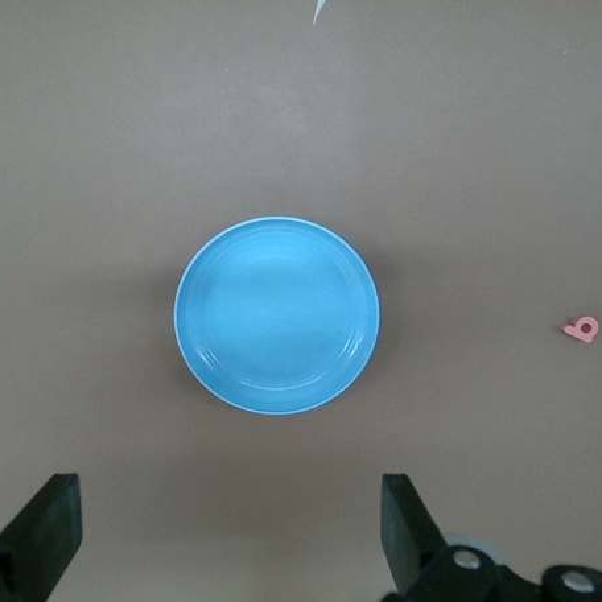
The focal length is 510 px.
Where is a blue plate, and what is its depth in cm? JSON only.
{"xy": [279, 312], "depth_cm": 51.1}
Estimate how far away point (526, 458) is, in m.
0.551
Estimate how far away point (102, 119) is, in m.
0.477
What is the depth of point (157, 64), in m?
0.466
